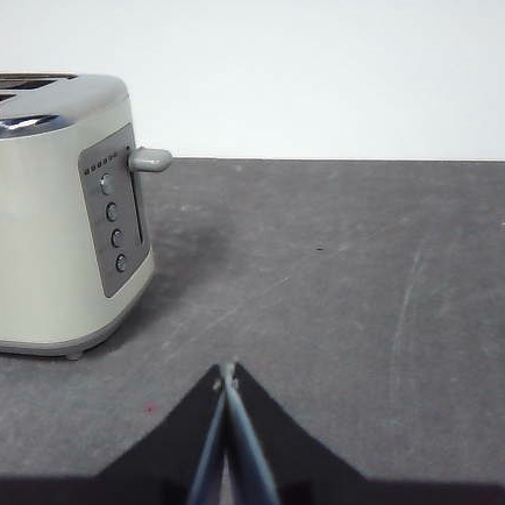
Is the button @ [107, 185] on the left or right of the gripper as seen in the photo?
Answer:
left
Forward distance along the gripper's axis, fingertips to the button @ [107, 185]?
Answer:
0.260 meters
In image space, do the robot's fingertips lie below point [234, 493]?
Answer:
no
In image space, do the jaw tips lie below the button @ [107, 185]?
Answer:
yes
